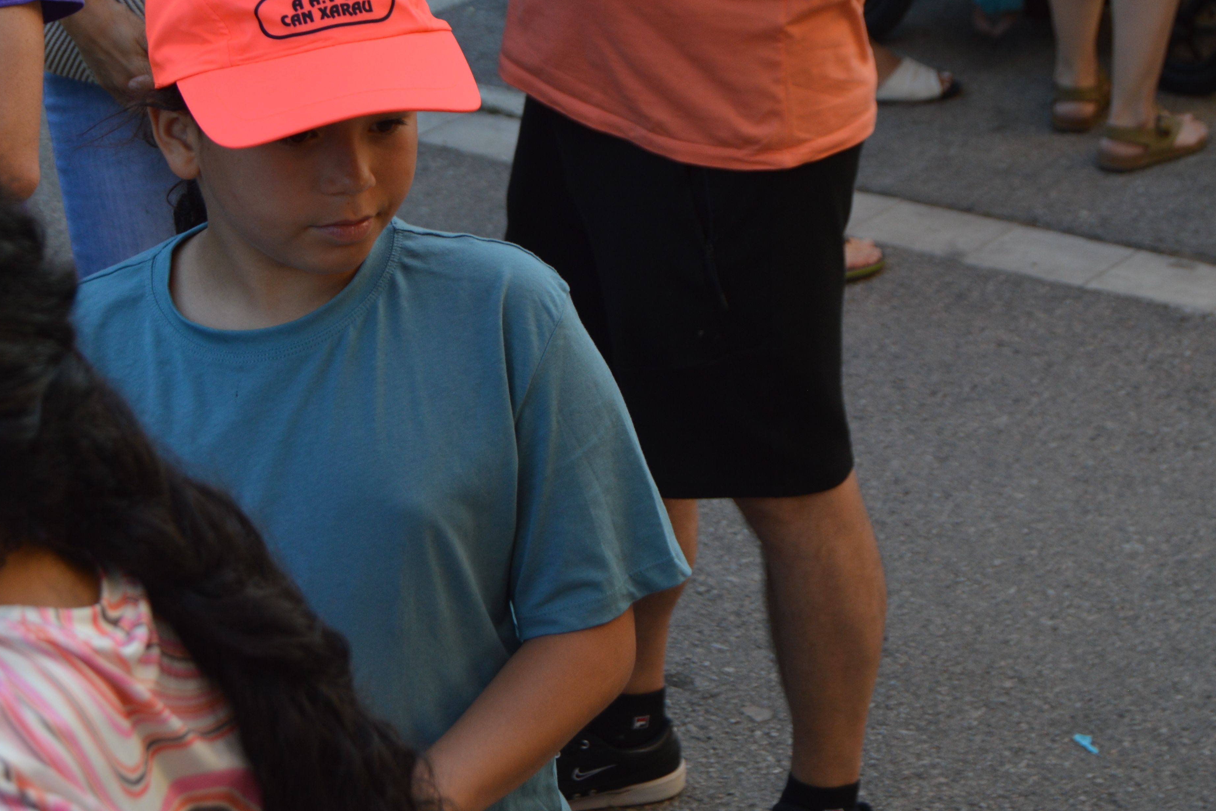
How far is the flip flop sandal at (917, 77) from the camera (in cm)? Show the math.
Edges: (876, 88), (960, 88)
Physical size ≈ 24.7 cm
Apparent size = 960 − 876 = 84 px
Focal length ≈ 1840 px
Distance = focal length × physical size ÷ apparent size = 1840 × 24.7 ÷ 84 = 541.0 cm
